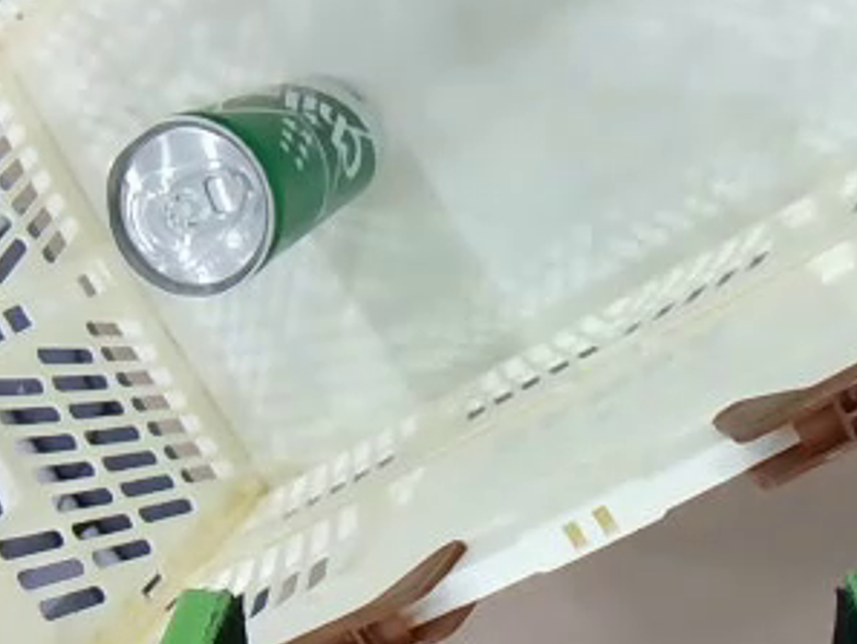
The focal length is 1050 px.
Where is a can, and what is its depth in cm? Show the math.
Location: (235, 180)
Edges: (199, 109), (284, 250)
Apparent size = √((284 - 199)² + (250 - 109)²) = 165 px
Actual size ≈ 4.6 cm
Distance from the camera = focal length × actual size / apparent size = 1050 × 4.6 / 165 = 29.3 cm
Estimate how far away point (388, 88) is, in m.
0.396
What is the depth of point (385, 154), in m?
0.403
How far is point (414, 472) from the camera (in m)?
0.351
